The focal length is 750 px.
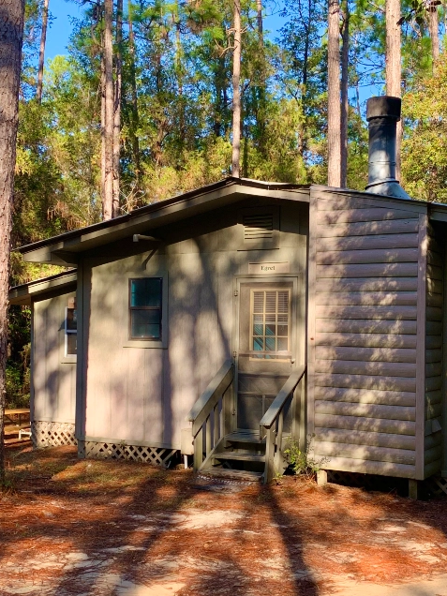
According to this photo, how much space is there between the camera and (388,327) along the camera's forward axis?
27.2 ft

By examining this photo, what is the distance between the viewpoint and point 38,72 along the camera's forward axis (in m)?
29.4

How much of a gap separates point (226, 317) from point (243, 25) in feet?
65.6

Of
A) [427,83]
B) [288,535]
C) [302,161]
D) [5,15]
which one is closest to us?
[288,535]

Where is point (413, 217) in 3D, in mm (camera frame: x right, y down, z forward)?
(2076, -873, 8169)

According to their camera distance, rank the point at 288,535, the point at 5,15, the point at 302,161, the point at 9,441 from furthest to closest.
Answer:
the point at 302,161 > the point at 9,441 > the point at 5,15 > the point at 288,535

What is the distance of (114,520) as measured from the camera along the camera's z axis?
7.17 m

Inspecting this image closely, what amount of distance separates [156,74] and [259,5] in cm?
455

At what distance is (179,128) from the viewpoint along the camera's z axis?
27461 mm

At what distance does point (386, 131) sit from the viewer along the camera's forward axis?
9586 millimetres

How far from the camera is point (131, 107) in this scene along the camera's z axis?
28744 millimetres

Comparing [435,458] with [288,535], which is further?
[435,458]

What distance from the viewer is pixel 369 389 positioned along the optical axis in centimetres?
832

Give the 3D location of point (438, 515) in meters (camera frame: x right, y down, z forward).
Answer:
(2.19, 2.22, 7.45)

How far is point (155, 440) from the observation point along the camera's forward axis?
10.5m

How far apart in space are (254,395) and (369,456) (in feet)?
6.55

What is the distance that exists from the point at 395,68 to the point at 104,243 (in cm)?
742

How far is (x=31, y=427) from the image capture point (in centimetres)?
1338

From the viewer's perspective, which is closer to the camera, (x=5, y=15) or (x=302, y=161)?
(x=5, y=15)

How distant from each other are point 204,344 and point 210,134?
18395mm

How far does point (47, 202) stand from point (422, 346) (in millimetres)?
15824

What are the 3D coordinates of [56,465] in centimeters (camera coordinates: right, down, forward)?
(-237, 238, 1066)
